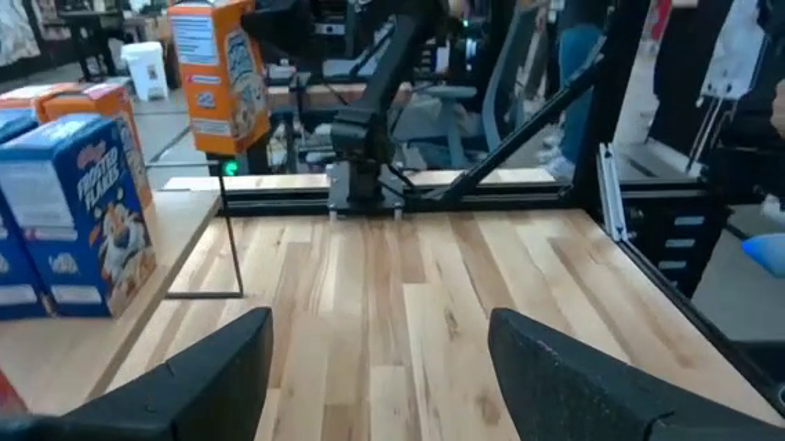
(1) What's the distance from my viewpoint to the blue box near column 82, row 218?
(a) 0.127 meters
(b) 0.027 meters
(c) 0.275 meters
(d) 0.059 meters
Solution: c
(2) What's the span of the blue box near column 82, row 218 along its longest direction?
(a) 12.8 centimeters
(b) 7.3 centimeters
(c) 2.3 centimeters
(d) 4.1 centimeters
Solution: a
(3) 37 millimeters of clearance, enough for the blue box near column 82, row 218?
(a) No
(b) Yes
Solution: a
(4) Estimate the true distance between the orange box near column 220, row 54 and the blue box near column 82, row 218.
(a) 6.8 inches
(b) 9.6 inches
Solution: a
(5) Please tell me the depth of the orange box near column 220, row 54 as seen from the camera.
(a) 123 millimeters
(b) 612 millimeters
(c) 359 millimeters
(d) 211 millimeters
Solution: c
